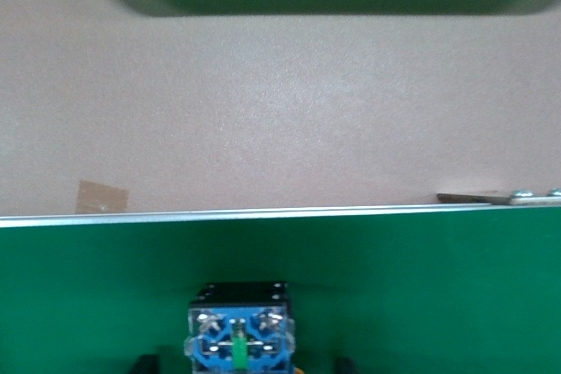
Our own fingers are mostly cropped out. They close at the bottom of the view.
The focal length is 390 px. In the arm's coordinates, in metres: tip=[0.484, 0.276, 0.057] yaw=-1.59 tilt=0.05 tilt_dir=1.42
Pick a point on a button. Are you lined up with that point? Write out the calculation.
Button: at (239, 356)
Where the gripper would land: (249, 373)
Offset right in the picture ≈ 0.001 m
Offset up in the picture ≈ 0.023 m
Picture right, in the arm's axes = (cos(yaw), sin(yaw)) = (cos(-1.59), sin(-1.59)) = (-0.019, -1.000)
Picture up, in the arm's axes = (-sin(yaw), cos(yaw)) = (1.000, -0.019)
Move = offset right × picture right + offset up × picture up = 0.001 × (-0.019, -1.000) + 0.023 × (1.000, -0.019) = (0.023, -0.001) m
Goal = tip + move = (0.484, 0.276) + (0.023, -0.001) = (0.507, 0.275) m
Distance to move = √(0.023² + (-0.001)²) = 0.023 m
Lined up (within 0.02 m)? 0.023 ≥ 0.02, so no
